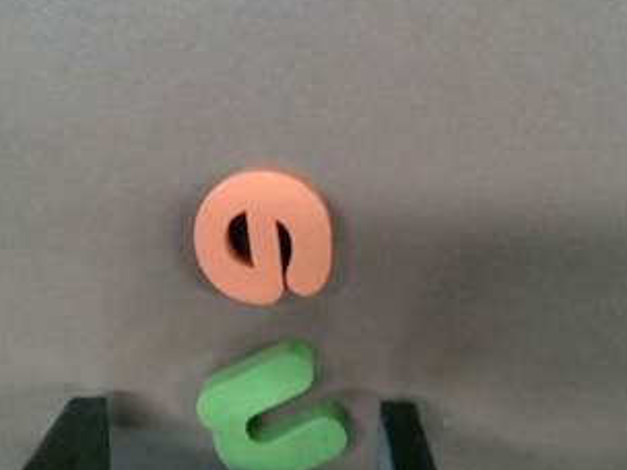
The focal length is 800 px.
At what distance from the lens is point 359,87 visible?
152 mm

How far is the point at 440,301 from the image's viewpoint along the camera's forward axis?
0.526ft

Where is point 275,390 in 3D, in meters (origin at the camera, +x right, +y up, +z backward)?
(-0.007, -0.030, -0.158)

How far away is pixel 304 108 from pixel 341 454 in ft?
0.233

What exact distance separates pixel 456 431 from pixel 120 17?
4.17 inches

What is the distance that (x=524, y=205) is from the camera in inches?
6.13

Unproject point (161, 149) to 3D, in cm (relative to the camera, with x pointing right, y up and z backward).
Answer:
(-3.0, 1.7, -15.6)

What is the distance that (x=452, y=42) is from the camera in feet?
0.491

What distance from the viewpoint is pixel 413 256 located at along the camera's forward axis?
0.520 feet

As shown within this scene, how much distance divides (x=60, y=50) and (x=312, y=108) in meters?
0.050

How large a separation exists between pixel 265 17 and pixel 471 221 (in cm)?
5.6

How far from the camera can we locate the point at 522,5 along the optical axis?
148 millimetres

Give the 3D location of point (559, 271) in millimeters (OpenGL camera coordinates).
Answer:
(48, -7, -158)

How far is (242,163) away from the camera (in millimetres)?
156

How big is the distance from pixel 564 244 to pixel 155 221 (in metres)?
0.080

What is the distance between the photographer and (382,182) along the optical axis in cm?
15.6

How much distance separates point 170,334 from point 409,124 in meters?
0.064

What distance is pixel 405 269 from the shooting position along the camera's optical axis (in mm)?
159
